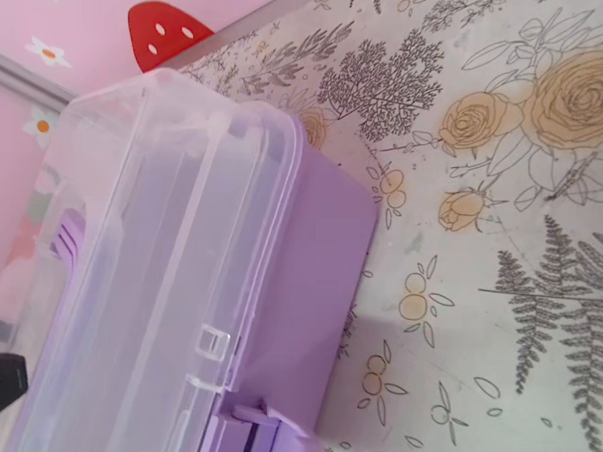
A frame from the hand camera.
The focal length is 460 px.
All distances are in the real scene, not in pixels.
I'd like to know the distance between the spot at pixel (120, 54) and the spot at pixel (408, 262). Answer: roughly 47.4 cm
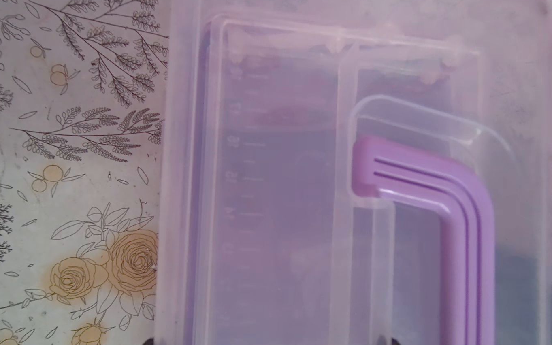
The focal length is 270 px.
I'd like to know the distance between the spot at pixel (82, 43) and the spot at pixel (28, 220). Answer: roughly 11.9 cm
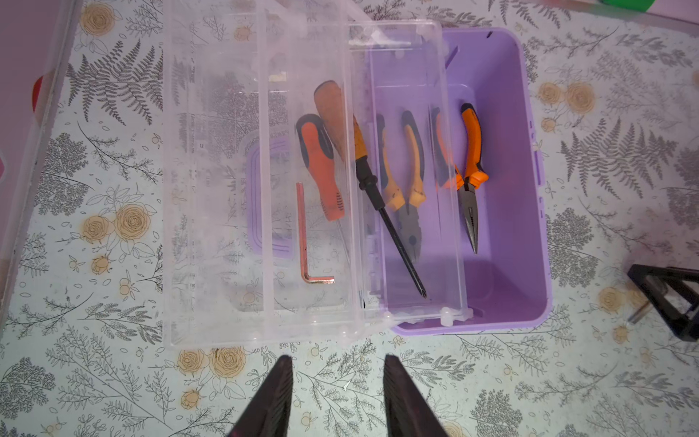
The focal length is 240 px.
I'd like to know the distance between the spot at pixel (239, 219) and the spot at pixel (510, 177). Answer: roughly 30.2 cm
